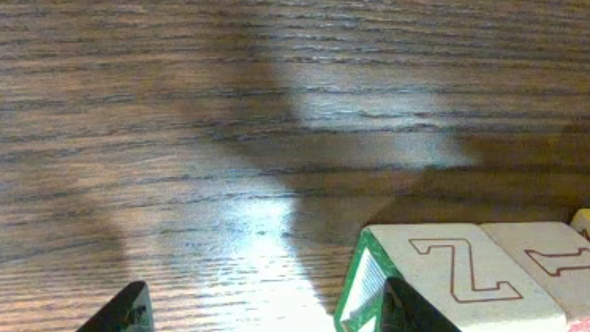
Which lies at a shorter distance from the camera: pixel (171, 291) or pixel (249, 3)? pixel (249, 3)
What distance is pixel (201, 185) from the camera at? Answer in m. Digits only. 0.096
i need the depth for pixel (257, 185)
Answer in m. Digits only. 0.101
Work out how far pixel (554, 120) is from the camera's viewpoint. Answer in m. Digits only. 0.118
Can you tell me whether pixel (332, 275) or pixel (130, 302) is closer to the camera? pixel (130, 302)
